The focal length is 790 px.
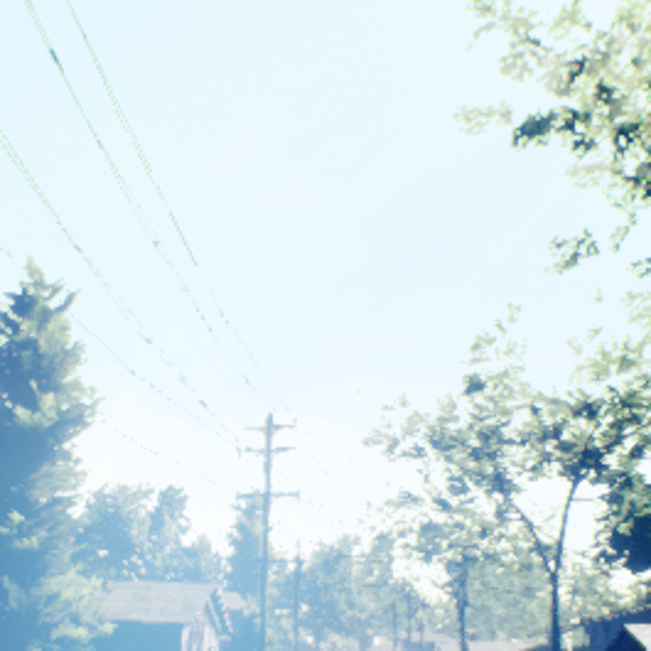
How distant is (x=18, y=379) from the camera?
33.6 meters

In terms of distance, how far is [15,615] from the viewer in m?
28.8

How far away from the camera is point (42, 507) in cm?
3138

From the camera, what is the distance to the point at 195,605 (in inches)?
1384

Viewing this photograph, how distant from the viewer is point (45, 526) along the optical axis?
32979 millimetres

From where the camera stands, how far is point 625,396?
46204mm

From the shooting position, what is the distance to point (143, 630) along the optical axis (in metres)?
33.6

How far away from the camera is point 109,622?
31.6m
